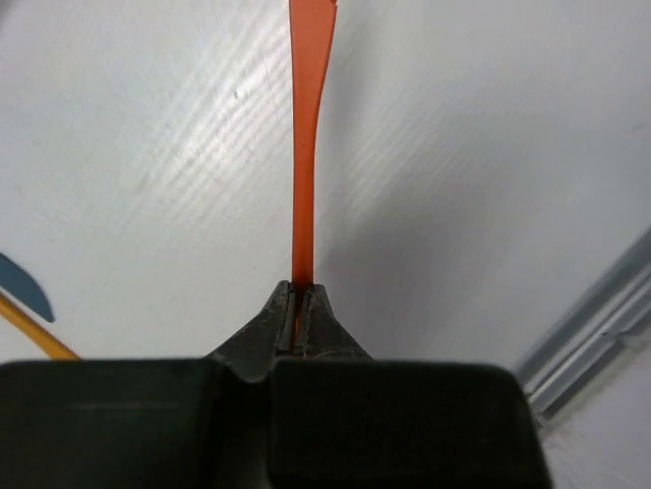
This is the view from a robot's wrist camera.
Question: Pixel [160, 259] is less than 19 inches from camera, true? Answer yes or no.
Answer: yes

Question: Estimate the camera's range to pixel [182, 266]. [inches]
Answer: Its depth is about 7.8 inches.

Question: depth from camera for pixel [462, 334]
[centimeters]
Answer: 20.8 centimeters, roughly.

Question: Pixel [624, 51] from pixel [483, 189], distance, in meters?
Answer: Looks like 0.083 meters.

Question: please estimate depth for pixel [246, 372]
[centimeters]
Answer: 6.8 centimeters, roughly.

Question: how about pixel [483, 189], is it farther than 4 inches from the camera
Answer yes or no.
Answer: yes

